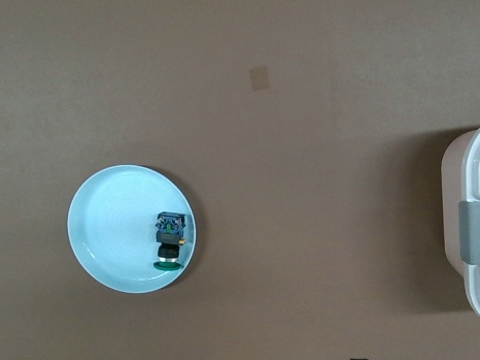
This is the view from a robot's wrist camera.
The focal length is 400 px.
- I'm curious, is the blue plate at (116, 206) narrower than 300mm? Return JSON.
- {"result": true}
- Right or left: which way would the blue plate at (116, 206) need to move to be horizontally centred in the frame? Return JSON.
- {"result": "right"}
